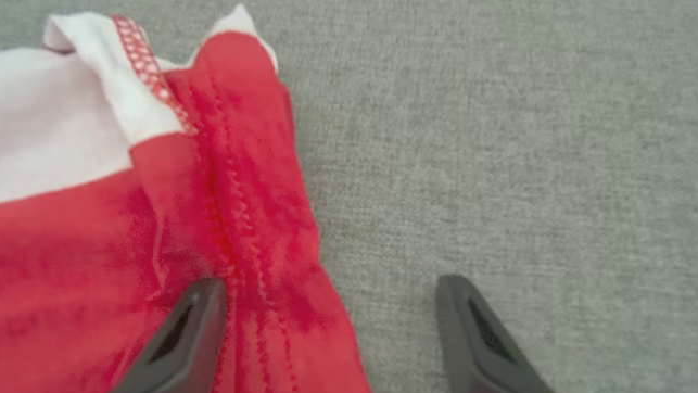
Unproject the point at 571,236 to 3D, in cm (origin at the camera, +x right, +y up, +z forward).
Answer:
(4.4, -0.8, 11.0)

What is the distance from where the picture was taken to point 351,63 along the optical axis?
0.139m

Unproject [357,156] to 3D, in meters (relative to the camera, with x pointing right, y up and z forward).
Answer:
(0.002, 0.008, 0.120)

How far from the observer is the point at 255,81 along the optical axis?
0.115 meters

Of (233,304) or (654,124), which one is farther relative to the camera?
(654,124)

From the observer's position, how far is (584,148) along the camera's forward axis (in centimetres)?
12.3

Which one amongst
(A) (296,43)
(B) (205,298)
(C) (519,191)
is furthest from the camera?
(A) (296,43)

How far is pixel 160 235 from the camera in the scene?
0.098 m

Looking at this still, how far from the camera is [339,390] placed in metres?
0.086

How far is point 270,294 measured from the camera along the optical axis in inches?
3.80

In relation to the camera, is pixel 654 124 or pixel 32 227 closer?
pixel 32 227

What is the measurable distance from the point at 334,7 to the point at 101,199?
0.088 metres

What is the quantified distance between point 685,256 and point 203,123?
9.9cm

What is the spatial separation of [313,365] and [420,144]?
0.057 meters

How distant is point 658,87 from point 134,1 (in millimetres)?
140

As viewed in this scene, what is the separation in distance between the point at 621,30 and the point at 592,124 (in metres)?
0.039

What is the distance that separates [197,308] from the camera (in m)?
0.091

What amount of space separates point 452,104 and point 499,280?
4.7cm

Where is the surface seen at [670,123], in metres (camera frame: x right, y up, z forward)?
(0.073, 0.016, 0.129)

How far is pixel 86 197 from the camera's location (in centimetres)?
10.2

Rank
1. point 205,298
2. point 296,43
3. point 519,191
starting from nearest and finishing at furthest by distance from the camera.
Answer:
point 205,298
point 519,191
point 296,43

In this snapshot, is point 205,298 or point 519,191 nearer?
point 205,298

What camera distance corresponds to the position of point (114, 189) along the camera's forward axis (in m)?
0.104
